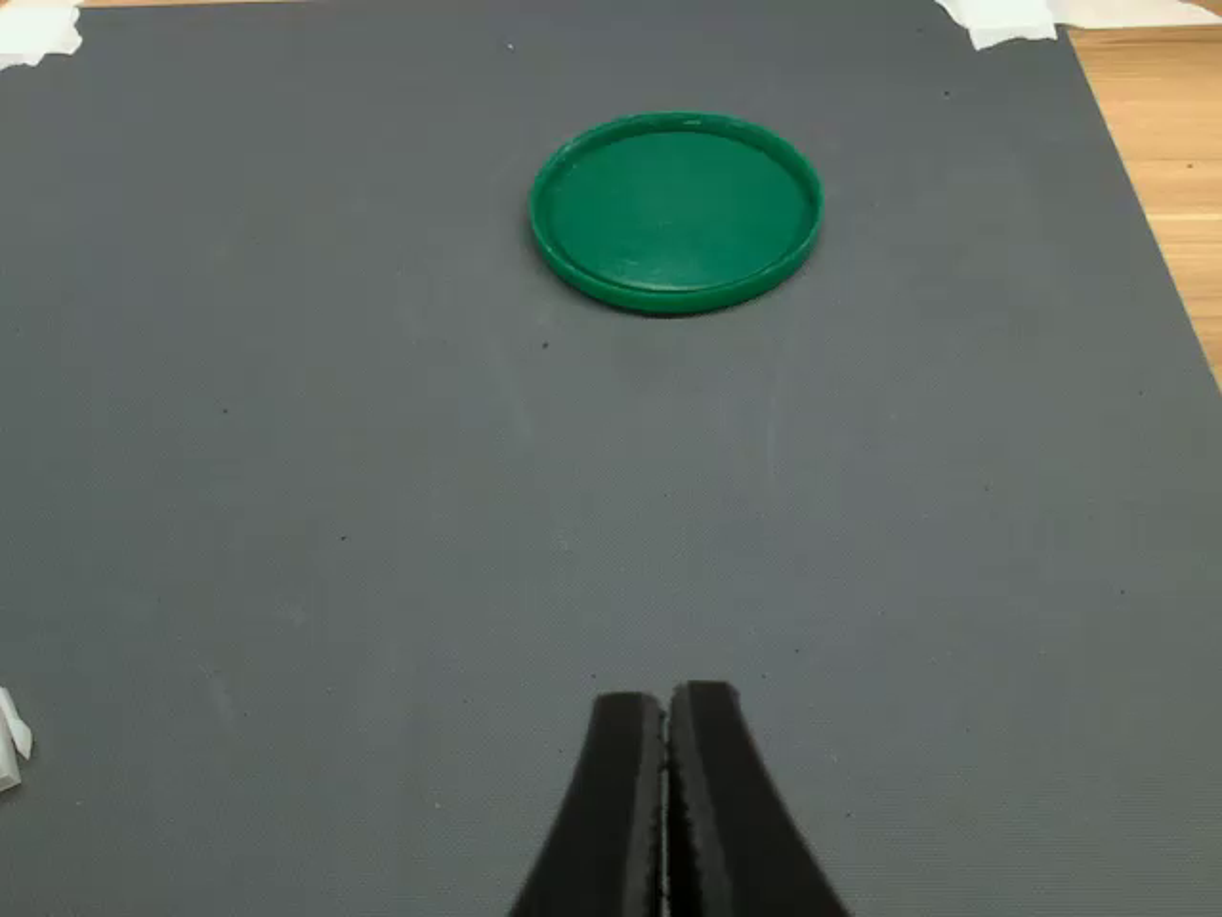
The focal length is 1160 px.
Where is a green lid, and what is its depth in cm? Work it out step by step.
Position in the image: (663, 211)
Edge pixels: (531, 213), (820, 213)
Span in the image = 820 − 531 = 289 px
Actual span ≈ 8.6 cm
Depth = focal length × actual span / span in the image = 1160 × 8.6 / 289 = 34.5 cm
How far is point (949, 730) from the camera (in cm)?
24.5
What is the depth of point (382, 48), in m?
0.42
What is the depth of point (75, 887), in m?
0.23
